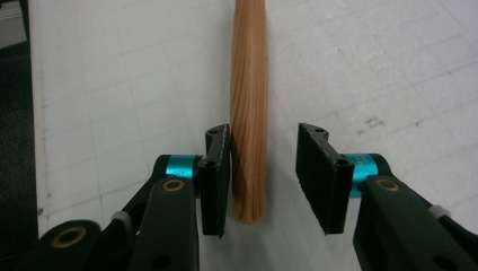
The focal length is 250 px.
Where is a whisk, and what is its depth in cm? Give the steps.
Position in the image: (248, 107)
Edges: (230, 111), (266, 111)
Size in the image = 266 - 230 = 36 px
Actual size ≈ 1.5 cm
Distance = focal length * actual size / size in the image = 250 * 1.5 / 36 = 10.4 cm
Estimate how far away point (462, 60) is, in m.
0.136
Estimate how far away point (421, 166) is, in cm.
11.2
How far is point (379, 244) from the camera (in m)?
0.061
